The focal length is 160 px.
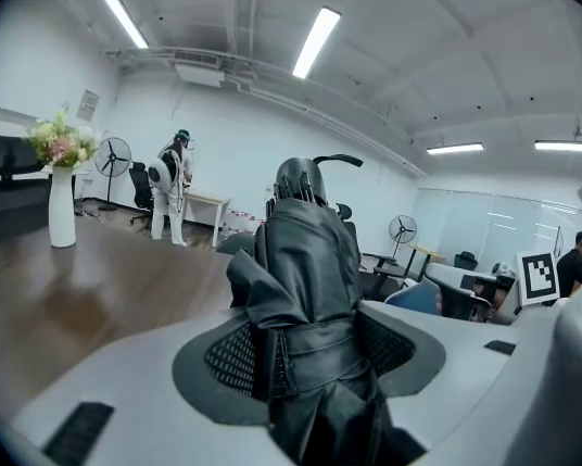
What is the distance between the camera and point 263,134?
2.846 meters

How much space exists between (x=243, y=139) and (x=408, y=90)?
328.3 cm

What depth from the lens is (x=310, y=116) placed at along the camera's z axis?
8.690 ft

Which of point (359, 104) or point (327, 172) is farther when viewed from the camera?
point (327, 172)

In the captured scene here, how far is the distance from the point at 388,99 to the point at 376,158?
4.612 ft

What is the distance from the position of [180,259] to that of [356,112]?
4154mm

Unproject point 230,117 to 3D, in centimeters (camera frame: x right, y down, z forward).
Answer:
(-118.4, -215.6, 263.8)

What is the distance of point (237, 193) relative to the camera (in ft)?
9.904

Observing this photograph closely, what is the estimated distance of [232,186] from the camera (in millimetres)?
2969

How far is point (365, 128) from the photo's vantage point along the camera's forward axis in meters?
3.129

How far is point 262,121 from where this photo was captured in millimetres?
2778

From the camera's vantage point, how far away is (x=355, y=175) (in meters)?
3.477

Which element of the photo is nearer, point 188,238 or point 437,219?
point 188,238

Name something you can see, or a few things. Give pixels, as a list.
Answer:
- folded umbrella (302, 257)

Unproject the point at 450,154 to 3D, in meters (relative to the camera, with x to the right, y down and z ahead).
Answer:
(4.106, -2.008, 2.869)

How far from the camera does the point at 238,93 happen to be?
8.307 feet

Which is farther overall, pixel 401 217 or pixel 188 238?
pixel 401 217

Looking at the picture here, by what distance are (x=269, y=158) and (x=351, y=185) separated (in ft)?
6.258
